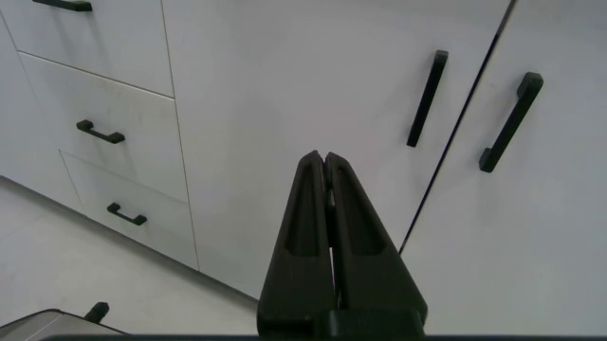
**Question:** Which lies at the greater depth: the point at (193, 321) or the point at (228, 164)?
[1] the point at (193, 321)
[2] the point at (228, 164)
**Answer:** 1

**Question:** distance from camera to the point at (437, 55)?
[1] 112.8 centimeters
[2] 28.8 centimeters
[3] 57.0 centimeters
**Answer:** 2

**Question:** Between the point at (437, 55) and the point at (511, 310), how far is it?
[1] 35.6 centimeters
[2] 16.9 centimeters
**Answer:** 1

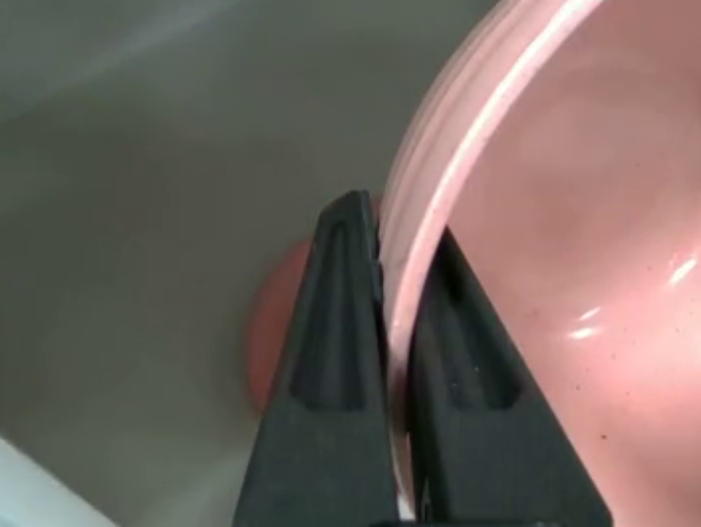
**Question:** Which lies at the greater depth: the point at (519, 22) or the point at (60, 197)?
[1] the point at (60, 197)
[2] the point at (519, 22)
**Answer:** 1

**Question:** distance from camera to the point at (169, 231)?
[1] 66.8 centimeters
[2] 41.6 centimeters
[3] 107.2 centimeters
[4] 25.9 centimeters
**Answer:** 2

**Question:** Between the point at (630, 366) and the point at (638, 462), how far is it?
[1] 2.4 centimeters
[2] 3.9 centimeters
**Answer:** 1

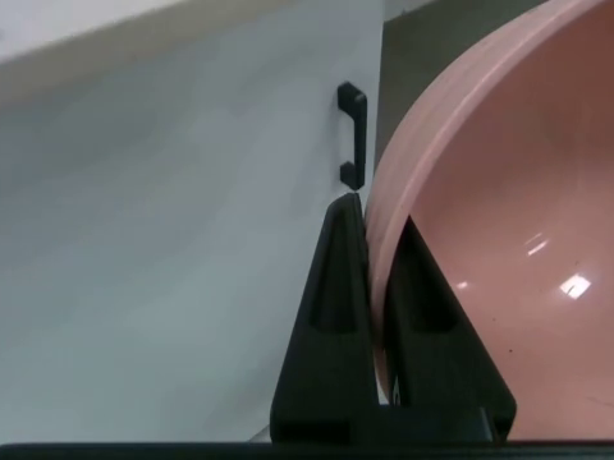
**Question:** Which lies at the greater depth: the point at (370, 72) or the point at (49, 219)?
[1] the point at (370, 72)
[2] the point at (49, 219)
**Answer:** 1

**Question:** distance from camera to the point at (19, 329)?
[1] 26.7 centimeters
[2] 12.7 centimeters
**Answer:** 1

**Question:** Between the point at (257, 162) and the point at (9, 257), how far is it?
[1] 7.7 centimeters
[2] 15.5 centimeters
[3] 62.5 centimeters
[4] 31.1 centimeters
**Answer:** 2

